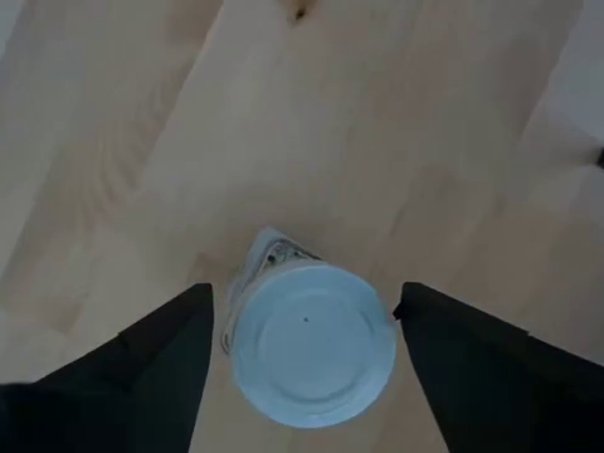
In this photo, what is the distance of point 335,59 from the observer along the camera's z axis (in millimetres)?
210

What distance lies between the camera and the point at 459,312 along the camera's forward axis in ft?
0.285

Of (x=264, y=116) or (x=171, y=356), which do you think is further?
(x=264, y=116)

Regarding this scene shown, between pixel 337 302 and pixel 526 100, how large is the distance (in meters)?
0.186

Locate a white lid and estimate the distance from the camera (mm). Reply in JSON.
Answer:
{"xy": [303, 342], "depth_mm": 100}

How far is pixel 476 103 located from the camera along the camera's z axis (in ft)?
0.726

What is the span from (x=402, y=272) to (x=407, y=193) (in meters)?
0.042

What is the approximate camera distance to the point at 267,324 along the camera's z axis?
99mm

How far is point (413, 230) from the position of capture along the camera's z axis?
220 millimetres

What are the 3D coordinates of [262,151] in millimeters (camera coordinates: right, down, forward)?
(-21, -38, 208)

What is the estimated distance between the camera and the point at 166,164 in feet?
0.661

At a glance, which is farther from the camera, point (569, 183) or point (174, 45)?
point (569, 183)

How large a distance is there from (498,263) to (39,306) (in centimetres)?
24.1

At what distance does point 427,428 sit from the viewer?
226mm

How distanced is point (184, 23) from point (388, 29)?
0.104 m

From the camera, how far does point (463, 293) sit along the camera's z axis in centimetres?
22.5

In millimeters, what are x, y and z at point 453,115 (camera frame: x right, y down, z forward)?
(79, -58, 220)

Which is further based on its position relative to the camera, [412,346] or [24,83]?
[24,83]
